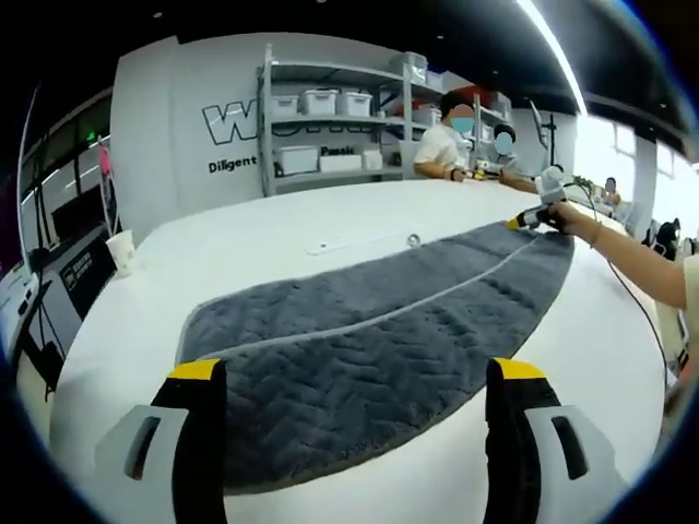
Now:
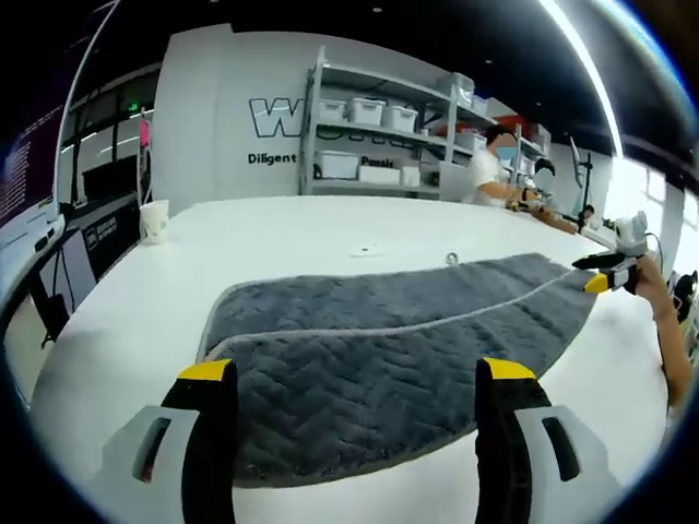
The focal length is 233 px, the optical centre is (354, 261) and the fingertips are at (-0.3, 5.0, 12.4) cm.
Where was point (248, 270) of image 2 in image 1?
[212, 285]
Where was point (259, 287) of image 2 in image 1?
[222, 303]
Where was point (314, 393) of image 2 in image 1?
[275, 402]
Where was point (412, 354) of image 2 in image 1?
[368, 350]
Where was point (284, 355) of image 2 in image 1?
[245, 370]
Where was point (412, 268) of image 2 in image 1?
[372, 256]
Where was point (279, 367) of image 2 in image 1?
[242, 382]
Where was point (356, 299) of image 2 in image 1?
[313, 300]
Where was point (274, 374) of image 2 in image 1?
[238, 390]
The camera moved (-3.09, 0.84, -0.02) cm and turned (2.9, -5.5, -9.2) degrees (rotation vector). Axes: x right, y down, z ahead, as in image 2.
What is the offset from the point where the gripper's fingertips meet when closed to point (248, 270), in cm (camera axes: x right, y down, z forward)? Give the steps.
Match in image 1: (212, 285)
Lens distortion: too large to triangulate
Estimated depth ≈ 29.3 cm
Right of the camera ≈ -14.4 cm
Down from the camera ≈ 1.1 cm
Offset = (right, down, depth) − fingertips = (-14.4, 1.1, 29.3) − (-0.3, 5.0, 12.4) = (-14.1, -3.9, 16.9) cm
If I closed now, would that point be between the fingertips? no
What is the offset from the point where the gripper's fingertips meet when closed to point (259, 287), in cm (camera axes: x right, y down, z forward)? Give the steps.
Match in image 1: (222, 303)
Lens distortion: too large to triangulate
Estimated depth ≈ 25.2 cm
Right of the camera ≈ -11.0 cm
Down from the camera ≈ 3.0 cm
Offset = (right, down, depth) − fingertips = (-11.0, 3.0, 25.2) − (-0.3, 5.0, 12.4) = (-10.7, -2.0, 12.8) cm
If I closed now, would that point be between the fingertips? no
